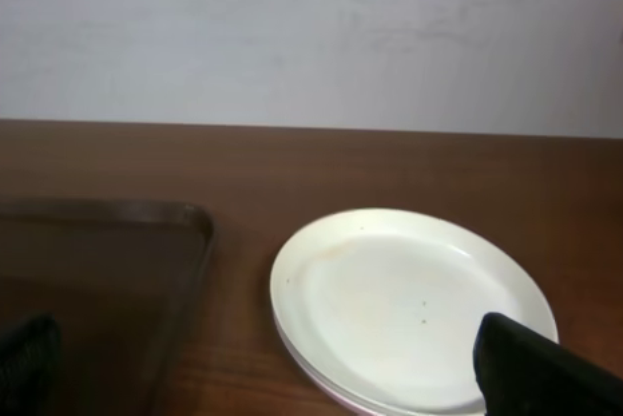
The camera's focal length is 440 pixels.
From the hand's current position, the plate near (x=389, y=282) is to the right.
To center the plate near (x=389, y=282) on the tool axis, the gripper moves 10 cm to the right and 15 cm down.
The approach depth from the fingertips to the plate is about 20 cm.
